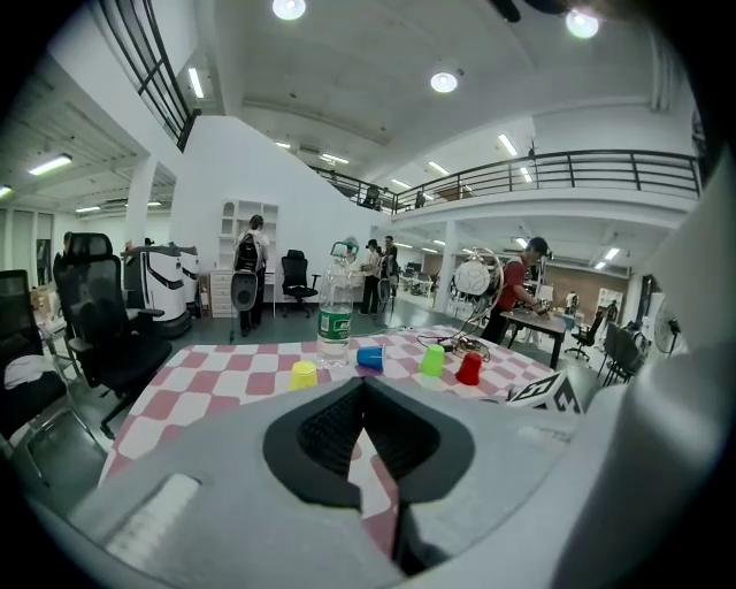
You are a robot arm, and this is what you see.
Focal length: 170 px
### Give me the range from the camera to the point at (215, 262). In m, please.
2.388 m from the camera.

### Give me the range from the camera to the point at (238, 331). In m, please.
1.978 m from the camera.

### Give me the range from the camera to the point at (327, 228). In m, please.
3.343 m from the camera.

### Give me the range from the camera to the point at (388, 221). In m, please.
5.705 m from the camera.

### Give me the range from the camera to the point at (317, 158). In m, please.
6.317 m from the camera.

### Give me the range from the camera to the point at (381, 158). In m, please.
6.201 m from the camera.

